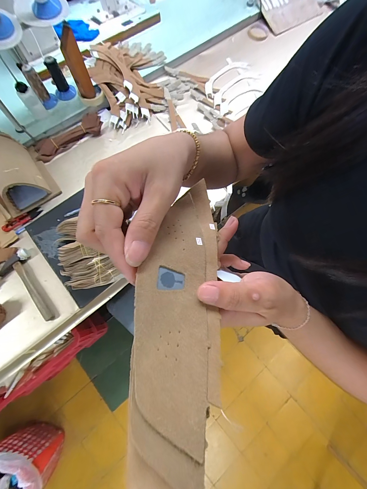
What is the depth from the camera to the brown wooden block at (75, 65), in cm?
66.6
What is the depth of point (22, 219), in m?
0.646
